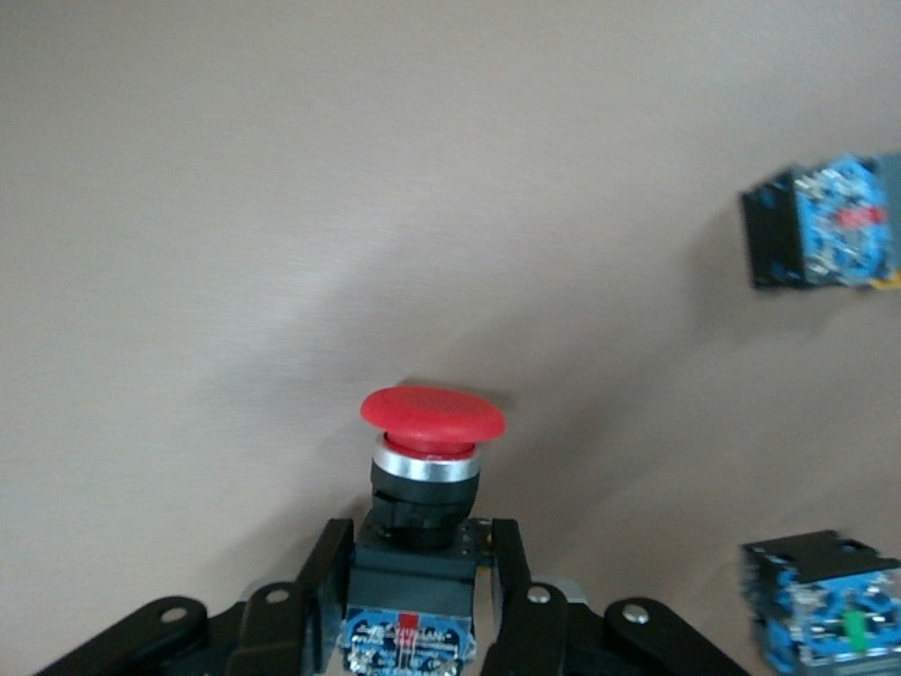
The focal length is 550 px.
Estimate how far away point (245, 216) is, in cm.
16.9
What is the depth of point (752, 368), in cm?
17.8
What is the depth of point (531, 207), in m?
0.17
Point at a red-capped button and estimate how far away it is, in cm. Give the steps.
Pixel: (430, 421)
Edge pixels: (360, 411), (502, 431)
Size in the image = √((502 − 360)² + (431 − 411)²) = 143 px
True size ≈ 3.8 cm
Distance = focal length × true size / size in the image = 550 × 3.8 / 143 = 14.6 cm
